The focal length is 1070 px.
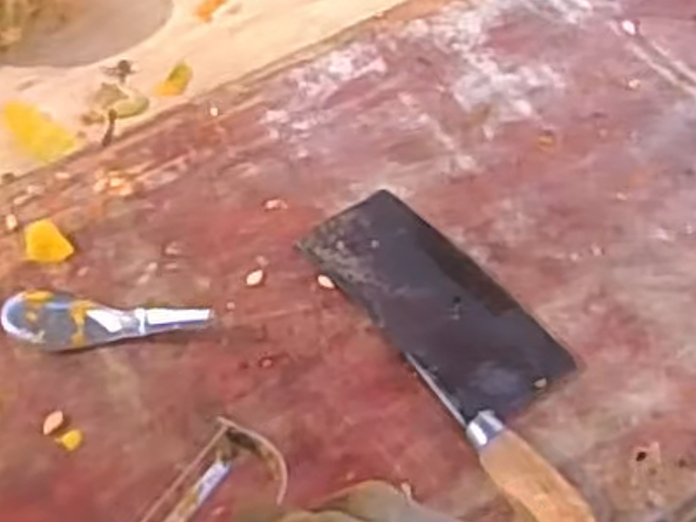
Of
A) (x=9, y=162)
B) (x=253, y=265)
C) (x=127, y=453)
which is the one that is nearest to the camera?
(x=127, y=453)

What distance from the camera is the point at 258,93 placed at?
749 millimetres

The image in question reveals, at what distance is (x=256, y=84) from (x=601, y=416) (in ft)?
1.091

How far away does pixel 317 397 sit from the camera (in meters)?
0.616

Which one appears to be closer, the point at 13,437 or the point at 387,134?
the point at 13,437

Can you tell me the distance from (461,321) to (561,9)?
0.937 feet

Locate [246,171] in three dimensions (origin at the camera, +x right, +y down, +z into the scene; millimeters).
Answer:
(-66, -58, 708)

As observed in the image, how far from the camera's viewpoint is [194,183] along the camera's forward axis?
27.65 inches

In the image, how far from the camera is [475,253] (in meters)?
0.675

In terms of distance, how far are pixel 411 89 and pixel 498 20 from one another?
96 millimetres

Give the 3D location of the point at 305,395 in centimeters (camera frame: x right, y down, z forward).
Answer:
(-2.4, 7.7, 61.7)

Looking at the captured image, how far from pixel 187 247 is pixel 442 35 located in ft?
0.821

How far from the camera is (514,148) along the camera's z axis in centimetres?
71.8

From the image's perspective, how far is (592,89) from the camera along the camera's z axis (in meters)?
0.748

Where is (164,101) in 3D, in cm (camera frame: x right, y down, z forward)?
(-12.6, -11.0, 75.7)

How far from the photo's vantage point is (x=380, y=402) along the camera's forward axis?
0.616m

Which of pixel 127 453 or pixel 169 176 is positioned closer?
pixel 127 453

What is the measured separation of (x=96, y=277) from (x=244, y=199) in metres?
0.104

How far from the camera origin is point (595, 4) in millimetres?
796

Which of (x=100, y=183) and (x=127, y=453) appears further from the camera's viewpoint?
(x=100, y=183)

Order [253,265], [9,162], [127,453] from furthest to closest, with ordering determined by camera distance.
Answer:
1. [9,162]
2. [253,265]
3. [127,453]

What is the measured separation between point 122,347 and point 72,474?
80mm

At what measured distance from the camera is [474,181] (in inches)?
27.67
